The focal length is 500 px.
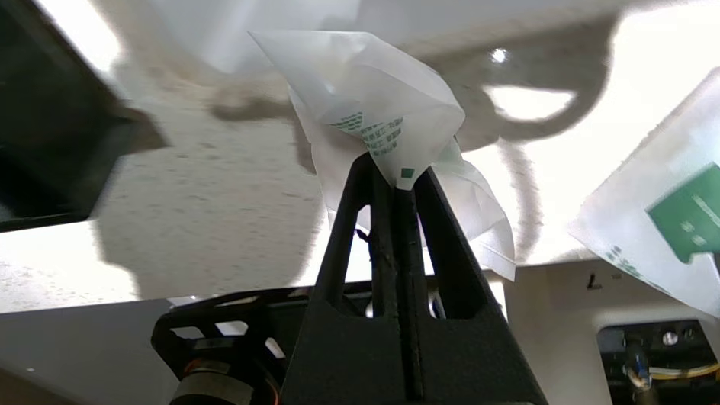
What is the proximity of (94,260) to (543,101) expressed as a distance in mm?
258

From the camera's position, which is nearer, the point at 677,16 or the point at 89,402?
the point at 677,16

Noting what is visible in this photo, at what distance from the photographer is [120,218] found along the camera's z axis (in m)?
0.253

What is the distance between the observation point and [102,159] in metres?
0.170

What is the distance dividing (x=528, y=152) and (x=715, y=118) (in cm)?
5.8

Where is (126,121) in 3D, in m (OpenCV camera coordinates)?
(-0.088, -0.031, 0.185)

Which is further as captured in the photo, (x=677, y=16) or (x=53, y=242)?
(x=53, y=242)

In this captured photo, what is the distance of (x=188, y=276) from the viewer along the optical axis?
29.3cm

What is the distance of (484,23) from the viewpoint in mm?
162

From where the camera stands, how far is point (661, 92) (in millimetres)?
163

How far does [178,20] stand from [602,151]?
0.551 ft

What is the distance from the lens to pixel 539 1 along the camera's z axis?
158 mm

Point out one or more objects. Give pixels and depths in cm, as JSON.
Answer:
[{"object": "counter", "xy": [226, 191], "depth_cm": 22.6}]

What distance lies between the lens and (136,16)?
0.174m

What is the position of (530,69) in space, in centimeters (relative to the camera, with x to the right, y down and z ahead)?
(5.6, -4.4, 16.2)

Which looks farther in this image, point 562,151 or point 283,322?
point 283,322

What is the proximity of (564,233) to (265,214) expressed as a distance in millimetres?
137

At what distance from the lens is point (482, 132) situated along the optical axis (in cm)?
18.4
